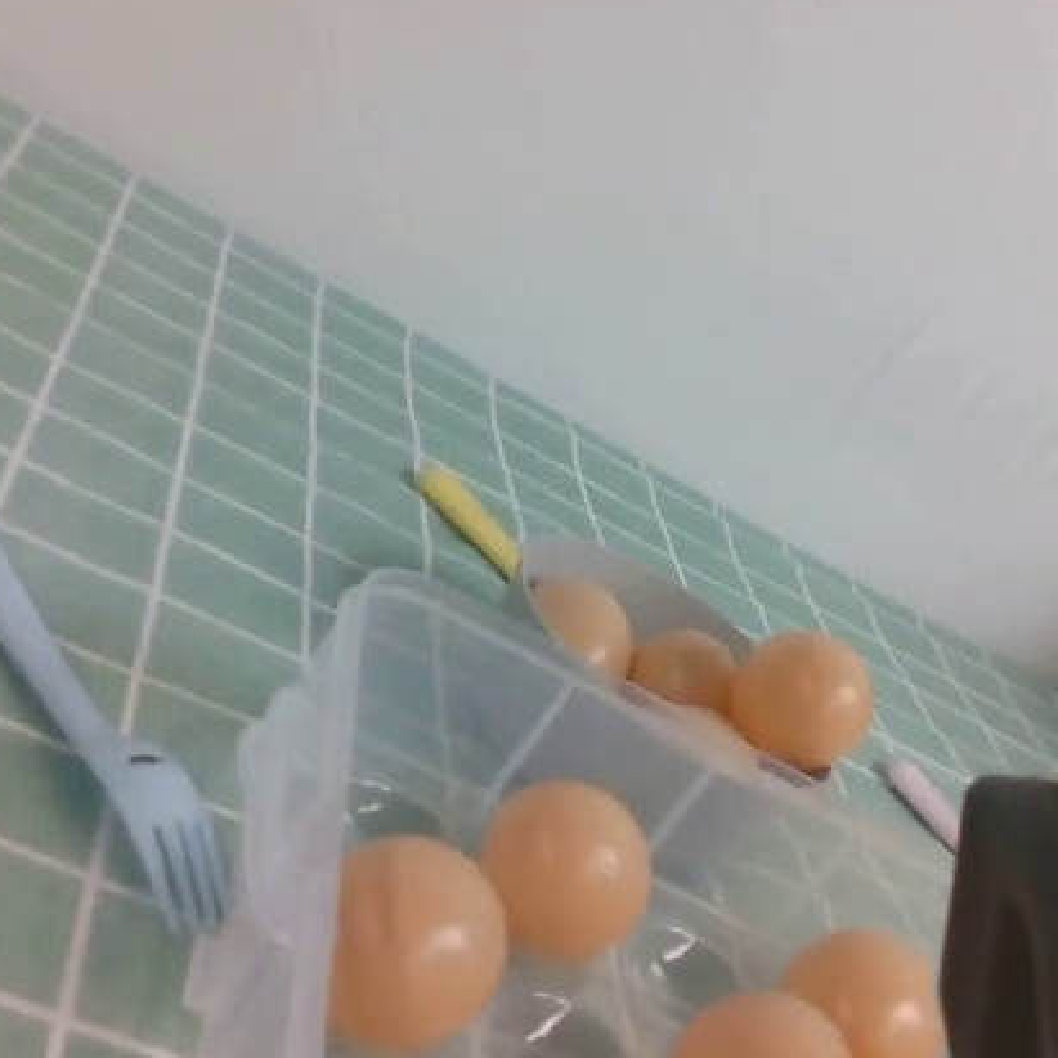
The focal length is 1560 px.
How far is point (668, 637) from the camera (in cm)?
51.2
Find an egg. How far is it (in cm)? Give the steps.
Location: (418, 953)
Edge pixels: (410, 1048), (429, 840)
Size in pixels = √((429 − 410)² + (1048 − 840)²) = 209 px
Real size ≈ 4.2 cm
Depth = focal length × real size / size in pixels = 1560 × 4.2 / 209 = 31.3 cm
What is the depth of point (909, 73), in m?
0.733
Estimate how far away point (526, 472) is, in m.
0.708
